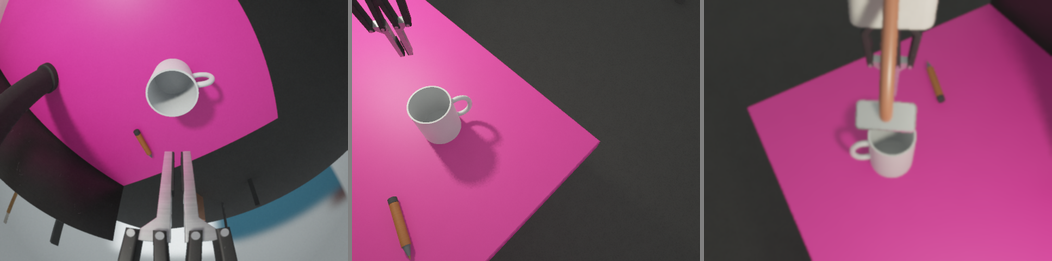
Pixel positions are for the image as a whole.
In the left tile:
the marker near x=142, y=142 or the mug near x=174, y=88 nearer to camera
the mug
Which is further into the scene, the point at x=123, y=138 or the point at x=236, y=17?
the point at x=123, y=138
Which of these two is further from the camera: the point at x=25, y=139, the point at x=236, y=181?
the point at x=236, y=181
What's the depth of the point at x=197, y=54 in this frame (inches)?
~9.9 inches
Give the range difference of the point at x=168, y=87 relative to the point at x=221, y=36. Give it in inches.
~2.9 inches
